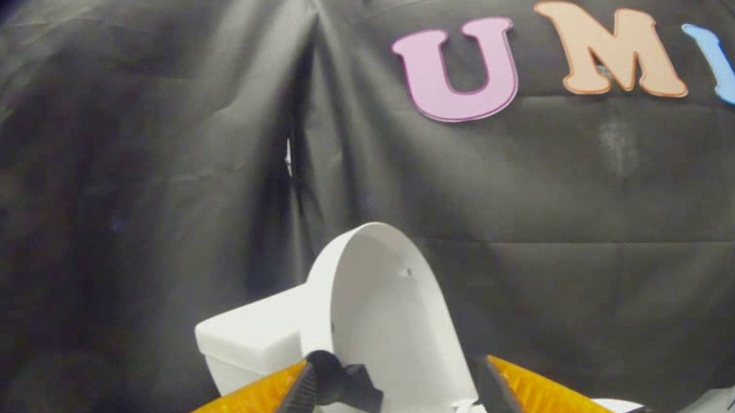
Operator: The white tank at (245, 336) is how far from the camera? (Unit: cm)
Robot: Approximately 23 cm
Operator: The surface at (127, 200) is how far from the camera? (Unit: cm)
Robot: Approximately 48 cm
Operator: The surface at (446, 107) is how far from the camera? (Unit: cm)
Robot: Approximately 73 cm
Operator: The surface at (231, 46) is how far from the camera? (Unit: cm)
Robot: Approximately 67 cm
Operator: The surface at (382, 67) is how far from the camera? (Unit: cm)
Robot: Approximately 82 cm
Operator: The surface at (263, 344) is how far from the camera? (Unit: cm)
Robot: Approximately 22 cm
